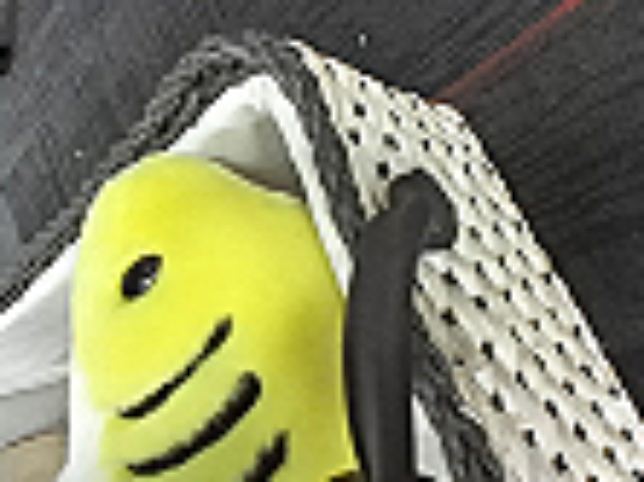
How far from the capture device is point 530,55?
407mm

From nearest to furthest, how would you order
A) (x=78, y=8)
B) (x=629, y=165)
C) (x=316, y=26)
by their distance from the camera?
1. (x=629, y=165)
2. (x=316, y=26)
3. (x=78, y=8)

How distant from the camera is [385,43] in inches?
18.50

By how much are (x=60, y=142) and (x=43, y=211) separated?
13.2 centimetres

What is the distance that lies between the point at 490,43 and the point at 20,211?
2.736 ft

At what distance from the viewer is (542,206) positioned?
0.413 m

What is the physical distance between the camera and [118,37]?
2.225 ft

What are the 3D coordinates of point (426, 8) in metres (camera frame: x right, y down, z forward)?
(0.089, -0.200, 0.448)

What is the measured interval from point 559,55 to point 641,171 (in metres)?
0.104

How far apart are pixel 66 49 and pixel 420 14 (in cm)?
57.1

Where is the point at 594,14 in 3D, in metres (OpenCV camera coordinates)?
(0.196, -0.163, 0.382)

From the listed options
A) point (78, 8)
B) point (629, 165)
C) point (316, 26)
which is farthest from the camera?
point (78, 8)

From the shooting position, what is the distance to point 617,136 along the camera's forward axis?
38.2cm

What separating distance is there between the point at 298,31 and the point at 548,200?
0.289 metres

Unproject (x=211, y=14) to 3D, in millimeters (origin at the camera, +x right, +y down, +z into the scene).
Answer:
(-126, -258, 576)

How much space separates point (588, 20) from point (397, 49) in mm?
150

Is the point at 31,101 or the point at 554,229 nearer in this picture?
the point at 554,229

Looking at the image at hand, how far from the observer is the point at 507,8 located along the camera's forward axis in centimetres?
41.3

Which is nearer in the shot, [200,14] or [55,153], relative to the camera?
[200,14]

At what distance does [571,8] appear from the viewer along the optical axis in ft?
1.278

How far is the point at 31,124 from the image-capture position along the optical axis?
83.2 centimetres

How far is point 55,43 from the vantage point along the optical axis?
772 mm

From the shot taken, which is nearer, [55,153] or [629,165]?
[629,165]
